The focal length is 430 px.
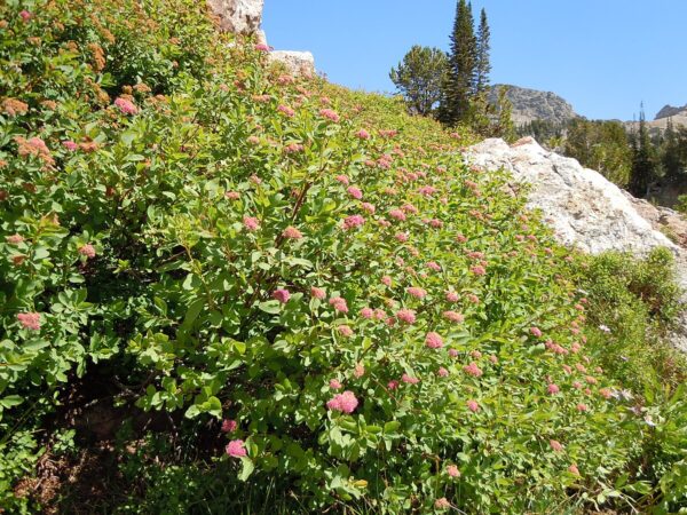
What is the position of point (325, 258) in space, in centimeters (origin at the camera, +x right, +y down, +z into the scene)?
(-9, 0, 226)

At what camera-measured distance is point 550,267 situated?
425 centimetres

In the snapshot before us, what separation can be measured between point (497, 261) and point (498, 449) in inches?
66.9

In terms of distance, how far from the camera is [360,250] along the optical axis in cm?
236

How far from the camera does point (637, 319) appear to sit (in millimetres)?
5902

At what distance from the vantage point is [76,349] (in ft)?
6.67

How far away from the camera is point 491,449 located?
2.17 m

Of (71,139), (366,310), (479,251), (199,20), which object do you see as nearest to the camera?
(366,310)

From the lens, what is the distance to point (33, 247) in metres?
1.84

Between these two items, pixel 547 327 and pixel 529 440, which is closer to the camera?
pixel 529 440

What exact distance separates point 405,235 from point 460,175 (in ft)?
8.99

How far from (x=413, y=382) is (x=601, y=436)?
1.75m

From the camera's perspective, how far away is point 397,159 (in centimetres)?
382

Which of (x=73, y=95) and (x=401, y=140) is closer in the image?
(x=73, y=95)

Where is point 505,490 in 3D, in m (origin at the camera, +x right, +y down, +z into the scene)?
(0.83, 1.20, 2.23)

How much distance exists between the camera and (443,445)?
8.05 feet

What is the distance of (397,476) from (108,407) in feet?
6.10

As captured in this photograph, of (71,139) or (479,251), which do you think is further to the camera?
(479,251)

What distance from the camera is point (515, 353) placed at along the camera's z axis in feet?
8.92

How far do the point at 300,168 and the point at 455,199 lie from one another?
7.02 feet

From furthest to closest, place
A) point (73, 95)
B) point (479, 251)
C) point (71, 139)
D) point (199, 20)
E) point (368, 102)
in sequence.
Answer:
point (368, 102) → point (199, 20) → point (479, 251) → point (73, 95) → point (71, 139)

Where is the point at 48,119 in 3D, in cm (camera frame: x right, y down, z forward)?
(-176, -82, 260)

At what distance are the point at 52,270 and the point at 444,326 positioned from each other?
6.50 ft
